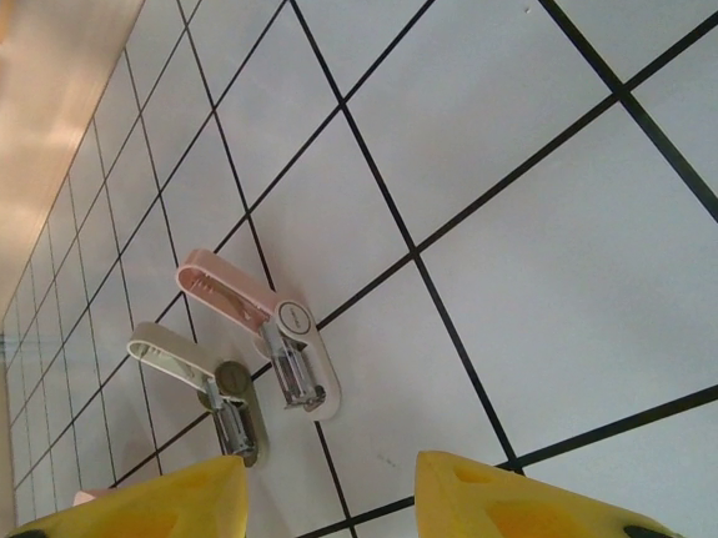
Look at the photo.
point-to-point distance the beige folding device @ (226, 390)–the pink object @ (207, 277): 8 cm
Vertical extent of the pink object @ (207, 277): 6 cm
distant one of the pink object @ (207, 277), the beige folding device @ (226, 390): The beige folding device
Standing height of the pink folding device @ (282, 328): 6 cm
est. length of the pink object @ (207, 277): 5 cm
